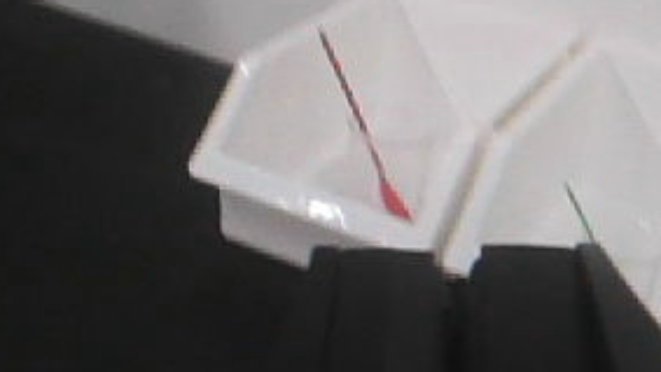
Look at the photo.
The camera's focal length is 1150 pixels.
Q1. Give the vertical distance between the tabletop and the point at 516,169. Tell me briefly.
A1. Its height is 3.5 inches.

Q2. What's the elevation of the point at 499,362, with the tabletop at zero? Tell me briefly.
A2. Its height is 13.0 inches.

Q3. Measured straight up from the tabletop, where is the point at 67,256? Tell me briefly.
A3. It's 0.0 inches up.

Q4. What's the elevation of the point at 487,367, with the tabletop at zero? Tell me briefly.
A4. It's 13.0 inches up.

